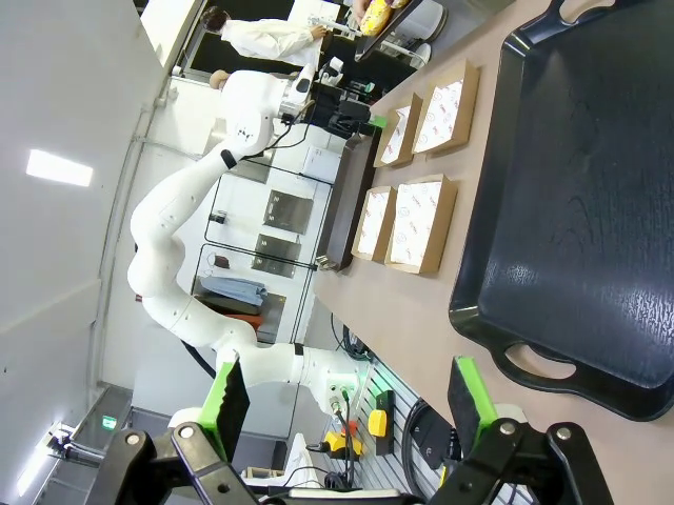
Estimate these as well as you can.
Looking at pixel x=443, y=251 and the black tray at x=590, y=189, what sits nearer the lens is the black tray at x=590, y=189.
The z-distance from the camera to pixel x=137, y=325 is 381 centimetres.
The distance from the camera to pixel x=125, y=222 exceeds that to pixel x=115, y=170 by 49 centimetres.
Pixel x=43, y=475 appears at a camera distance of 211 centimetres.
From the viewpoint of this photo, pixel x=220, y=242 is 399 centimetres away.
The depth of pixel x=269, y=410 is 429 centimetres.
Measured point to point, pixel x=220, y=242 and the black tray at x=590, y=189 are 402 centimetres apart.
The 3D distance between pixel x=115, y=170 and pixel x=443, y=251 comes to 366 centimetres.
